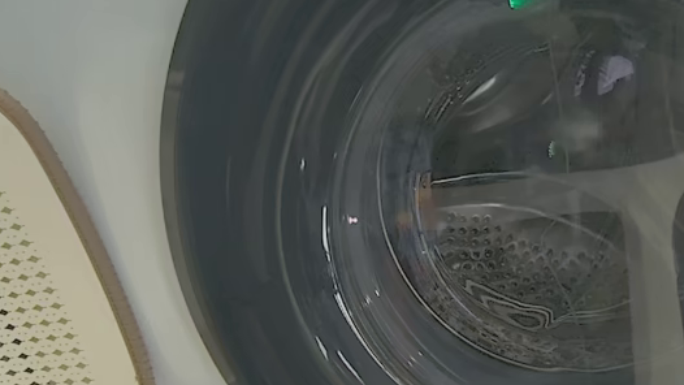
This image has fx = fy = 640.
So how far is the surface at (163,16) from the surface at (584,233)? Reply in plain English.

Straight-line distance, the surface at (163,16) to the surface at (584,233): 277 mm.

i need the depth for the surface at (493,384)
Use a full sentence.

The distance between the lens and the surface at (493,384) is 413 mm.

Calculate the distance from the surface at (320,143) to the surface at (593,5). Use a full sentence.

Taking depth into account, the surface at (320,143) and the surface at (593,5) are 166 mm apart.

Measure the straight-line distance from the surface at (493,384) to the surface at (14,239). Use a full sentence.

In the real scene, the surface at (493,384) and the surface at (14,239) are separated by 337 mm, point to point.

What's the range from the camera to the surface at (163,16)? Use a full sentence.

The surface at (163,16) has a depth from the camera of 394 mm.

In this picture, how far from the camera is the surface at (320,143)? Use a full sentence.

The photo places the surface at (320,143) at a depth of 383 mm.

